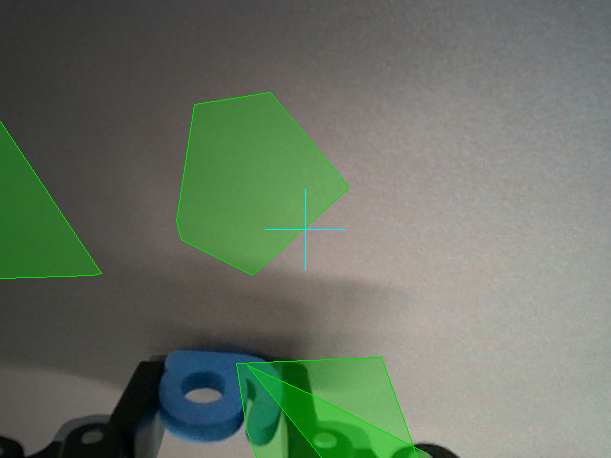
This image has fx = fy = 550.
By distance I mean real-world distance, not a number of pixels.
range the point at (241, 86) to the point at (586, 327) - 106 mm
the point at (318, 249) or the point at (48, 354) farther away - The point at (48, 354)
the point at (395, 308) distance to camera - 143 mm
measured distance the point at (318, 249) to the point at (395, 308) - 27 mm
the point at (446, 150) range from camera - 116 mm
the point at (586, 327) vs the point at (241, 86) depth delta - 39 mm
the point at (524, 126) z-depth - 113 mm
